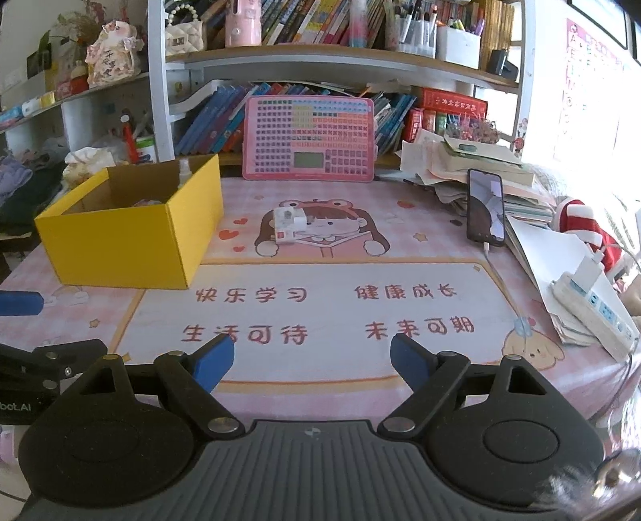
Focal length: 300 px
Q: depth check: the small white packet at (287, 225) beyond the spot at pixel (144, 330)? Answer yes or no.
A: yes
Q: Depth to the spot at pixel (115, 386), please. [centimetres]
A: Maybe 6.2 cm.
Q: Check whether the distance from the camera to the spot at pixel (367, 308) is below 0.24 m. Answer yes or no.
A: no
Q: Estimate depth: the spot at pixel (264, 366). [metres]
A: The depth is 0.274 m.
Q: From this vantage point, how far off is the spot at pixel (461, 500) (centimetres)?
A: Roughly 3.3 cm from the viewpoint.
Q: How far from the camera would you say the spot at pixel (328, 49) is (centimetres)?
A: Approximately 56.3 cm.
